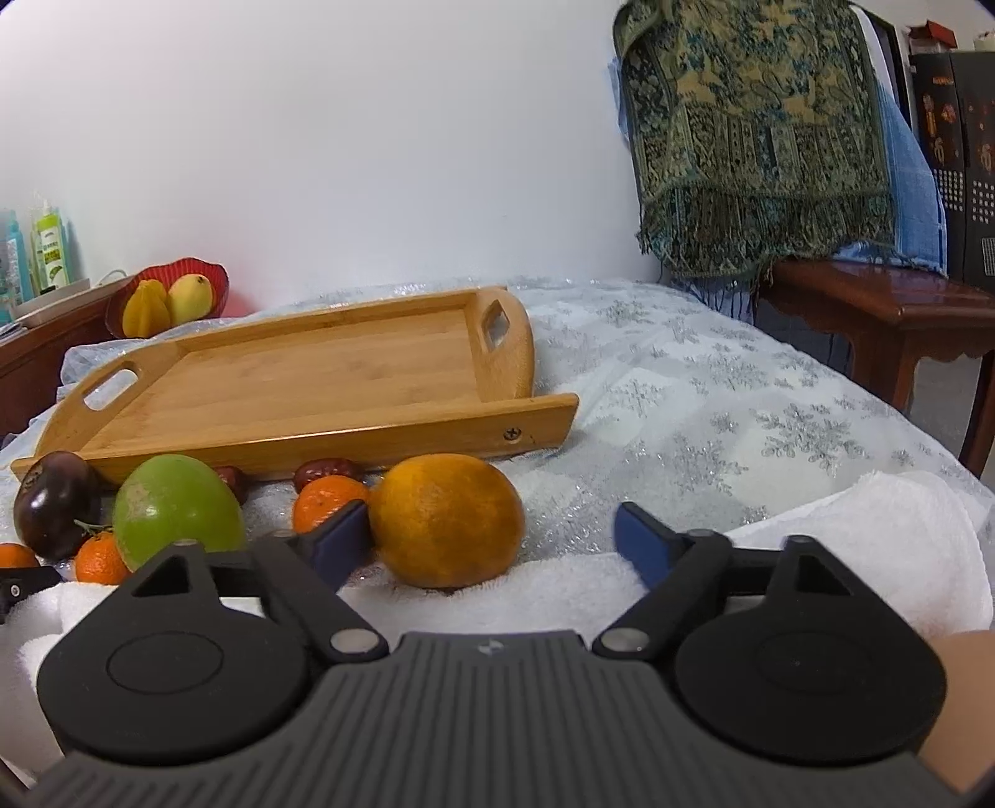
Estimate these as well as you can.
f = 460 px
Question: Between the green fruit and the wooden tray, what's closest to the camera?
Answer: the green fruit

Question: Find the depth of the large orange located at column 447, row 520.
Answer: about 12.9 cm

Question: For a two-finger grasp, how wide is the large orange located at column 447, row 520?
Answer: about 4.8 cm

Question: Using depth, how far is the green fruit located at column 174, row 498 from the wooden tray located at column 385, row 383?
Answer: about 16.5 cm

